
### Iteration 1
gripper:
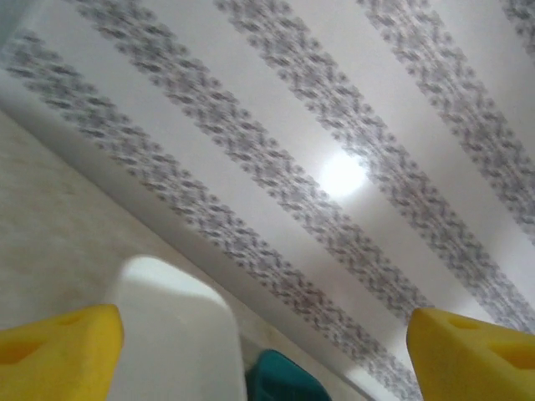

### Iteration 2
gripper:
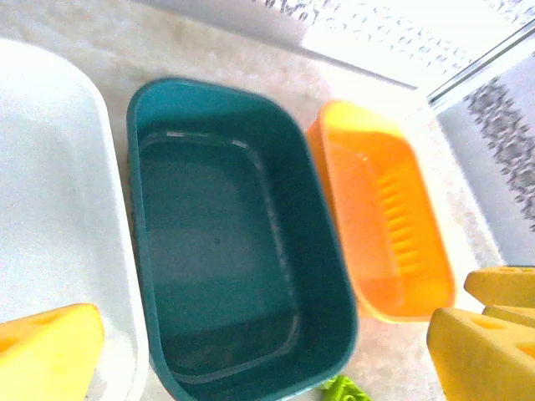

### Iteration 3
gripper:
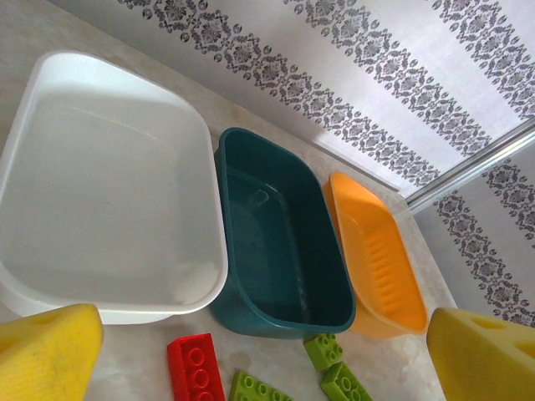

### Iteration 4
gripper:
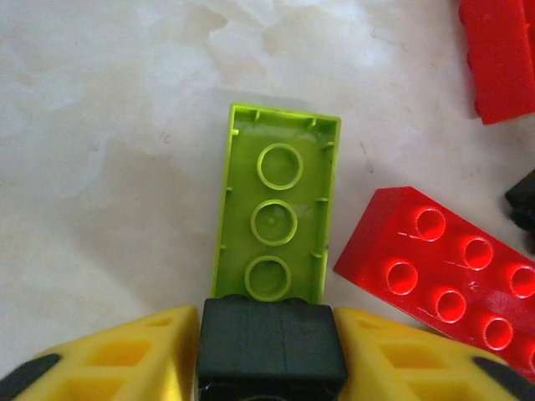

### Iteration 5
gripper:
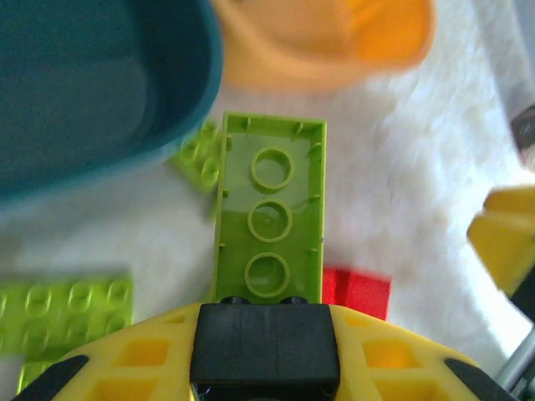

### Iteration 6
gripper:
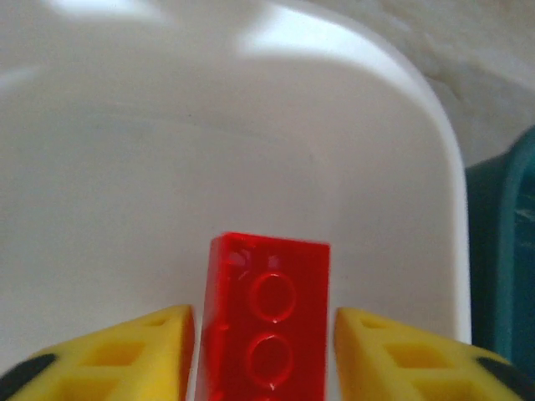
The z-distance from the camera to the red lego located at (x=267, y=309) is 8 centimeters.
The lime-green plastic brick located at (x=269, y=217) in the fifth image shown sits 10 centimeters from the camera.
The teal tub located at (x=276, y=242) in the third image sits 43 centimeters from the camera.
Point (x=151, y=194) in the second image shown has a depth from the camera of 28 centimeters.
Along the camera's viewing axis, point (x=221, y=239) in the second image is 30 centimeters out.
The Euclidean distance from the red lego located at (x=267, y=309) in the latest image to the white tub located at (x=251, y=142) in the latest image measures 9 centimeters.
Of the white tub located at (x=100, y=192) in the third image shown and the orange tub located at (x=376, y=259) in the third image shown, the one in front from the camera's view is the white tub.
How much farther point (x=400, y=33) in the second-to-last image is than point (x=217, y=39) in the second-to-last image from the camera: 9 centimeters.
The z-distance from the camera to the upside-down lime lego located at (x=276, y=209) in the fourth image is 10 centimeters.
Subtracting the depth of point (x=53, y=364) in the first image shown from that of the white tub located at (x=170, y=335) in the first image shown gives 33 centimeters.
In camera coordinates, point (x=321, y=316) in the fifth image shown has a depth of 8 centimeters.
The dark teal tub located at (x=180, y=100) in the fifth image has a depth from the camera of 15 centimeters.
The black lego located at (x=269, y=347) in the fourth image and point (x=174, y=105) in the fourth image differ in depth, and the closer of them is the black lego located at (x=269, y=347) in the fourth image.
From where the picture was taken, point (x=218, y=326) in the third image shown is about 31 centimeters away.
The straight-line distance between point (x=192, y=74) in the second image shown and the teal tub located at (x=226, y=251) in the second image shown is 20 centimeters.
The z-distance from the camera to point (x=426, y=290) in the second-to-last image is 29 centimeters.
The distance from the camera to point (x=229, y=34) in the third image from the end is 10 centimeters.
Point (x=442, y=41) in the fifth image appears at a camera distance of 33 centimeters.
